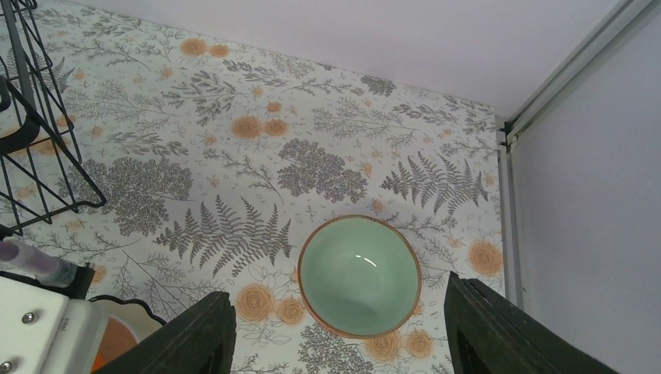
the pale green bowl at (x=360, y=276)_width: 0.120 m.
